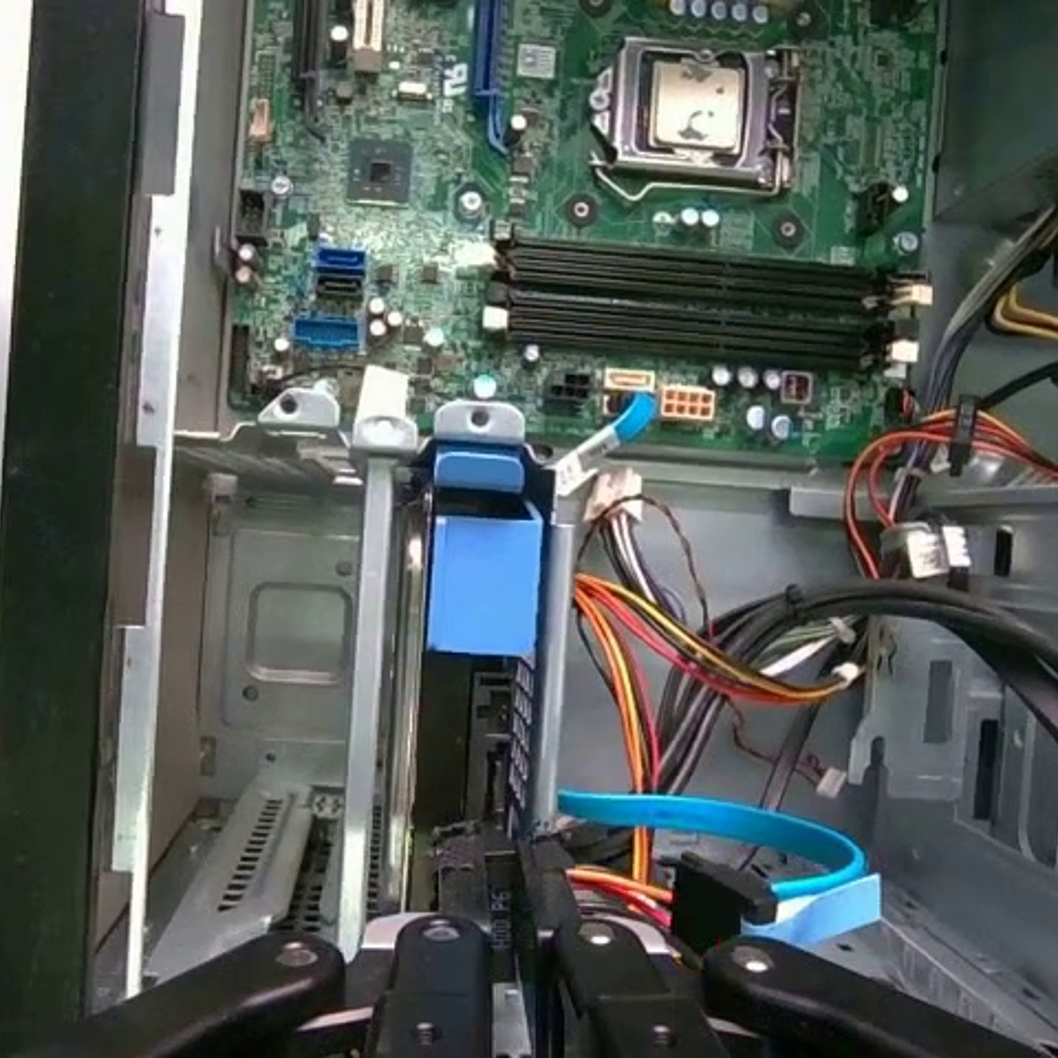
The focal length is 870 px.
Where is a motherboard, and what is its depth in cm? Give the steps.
Pixel: (554, 208)
Opposite edges: (234, 206), (921, 232)
Size in pixels = sqrt((921 - 234)^2 + (232 - 206)^2) = 687 px
Actual size: about 24.9 cm
Distance from the camera = focal length * actual size / size in pixels = 870 * 24.9 / 687 = 31.5 cm
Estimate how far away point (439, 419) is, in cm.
16.7
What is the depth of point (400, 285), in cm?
30.9
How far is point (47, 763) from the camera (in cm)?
15.0
